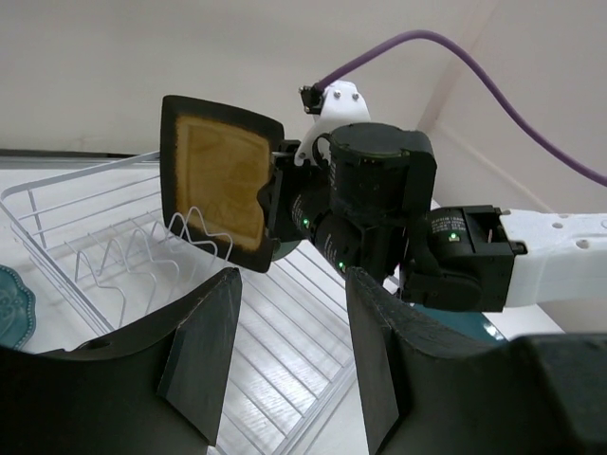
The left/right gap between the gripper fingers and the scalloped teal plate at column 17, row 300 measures 30.4 centimetres to the left.
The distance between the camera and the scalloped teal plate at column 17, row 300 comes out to 39.4 centimetres.
